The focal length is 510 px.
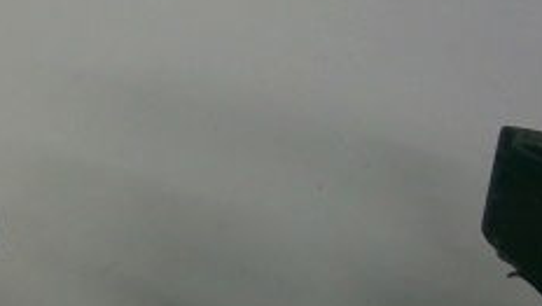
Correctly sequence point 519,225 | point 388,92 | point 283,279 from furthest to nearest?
point 388,92 → point 283,279 → point 519,225

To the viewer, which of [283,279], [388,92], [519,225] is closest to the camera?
[519,225]

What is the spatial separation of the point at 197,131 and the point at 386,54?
0.06 m

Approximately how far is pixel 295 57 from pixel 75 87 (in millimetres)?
68

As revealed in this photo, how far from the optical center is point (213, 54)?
0.511ft

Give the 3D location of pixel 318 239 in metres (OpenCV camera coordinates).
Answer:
(0.011, 0.021, 0.131)

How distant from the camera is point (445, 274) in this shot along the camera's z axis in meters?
0.13

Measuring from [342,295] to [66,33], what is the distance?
11.4 centimetres

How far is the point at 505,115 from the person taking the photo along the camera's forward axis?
15.2cm

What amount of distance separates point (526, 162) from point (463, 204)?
5.0 centimetres

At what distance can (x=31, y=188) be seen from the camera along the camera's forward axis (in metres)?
0.13

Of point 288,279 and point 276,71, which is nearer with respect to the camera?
point 288,279

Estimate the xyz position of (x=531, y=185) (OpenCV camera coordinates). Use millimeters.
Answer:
(41, 5, 89)

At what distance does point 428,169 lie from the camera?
0.14m

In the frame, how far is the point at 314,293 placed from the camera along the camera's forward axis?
12.5 cm

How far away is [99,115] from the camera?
0.14m

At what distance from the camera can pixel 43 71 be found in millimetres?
149

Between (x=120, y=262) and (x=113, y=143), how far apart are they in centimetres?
3.4

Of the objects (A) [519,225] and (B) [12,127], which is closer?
(A) [519,225]

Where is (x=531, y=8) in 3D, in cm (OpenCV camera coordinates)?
(8.1, -4.6, 17.1)

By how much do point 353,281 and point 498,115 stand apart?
0.06 meters

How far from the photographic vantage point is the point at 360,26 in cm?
16.4
